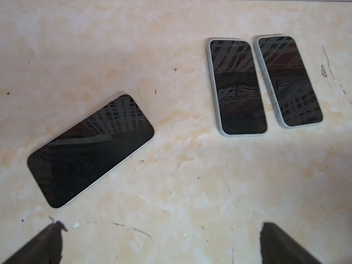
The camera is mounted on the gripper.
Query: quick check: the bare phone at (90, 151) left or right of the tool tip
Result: left
